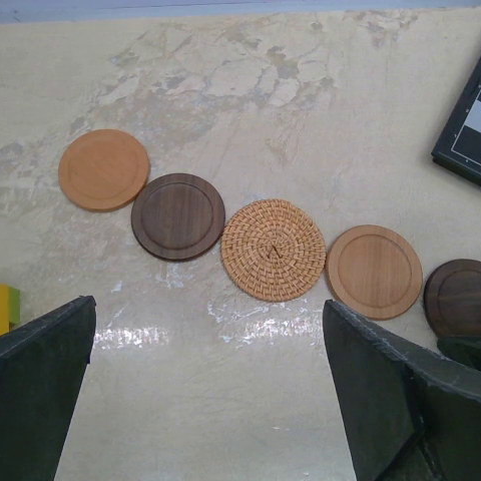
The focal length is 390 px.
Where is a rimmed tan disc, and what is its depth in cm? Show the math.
Pixel: (104, 167)
Edge pixels: (72, 201), (135, 138)
Apparent size = sqrt((135 - 72)**2 + (201 - 138)**2) = 89 px
True size ~ 8.9 cm
Depth = focal length * true size / apparent size = 390 * 8.9 / 89 = 39.0 cm
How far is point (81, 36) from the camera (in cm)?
44.7
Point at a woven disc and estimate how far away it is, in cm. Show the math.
Pixel: (274, 248)
Edge pixels: (229, 221), (317, 280)
Apparent size = sqrt((317 - 229)**2 + (280 - 221)**2) = 106 px
True size ~ 9.8 cm
Depth = focal length * true size / apparent size = 390 * 9.8 / 106 = 36.1 cm
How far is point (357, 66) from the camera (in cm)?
44.1
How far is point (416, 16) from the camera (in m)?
0.466
